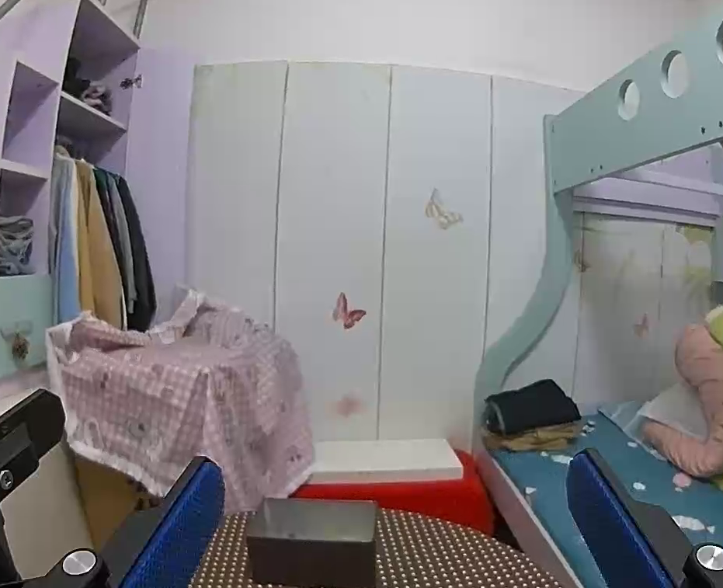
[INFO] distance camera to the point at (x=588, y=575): 0.8 meters
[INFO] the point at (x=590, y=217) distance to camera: 1.8 meters
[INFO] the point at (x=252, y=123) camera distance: 1.8 meters
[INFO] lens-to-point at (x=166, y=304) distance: 1.7 meters
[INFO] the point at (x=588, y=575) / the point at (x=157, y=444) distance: 1.0 meters
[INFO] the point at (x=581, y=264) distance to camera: 1.8 meters
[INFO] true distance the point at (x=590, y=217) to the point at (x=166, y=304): 1.7 meters
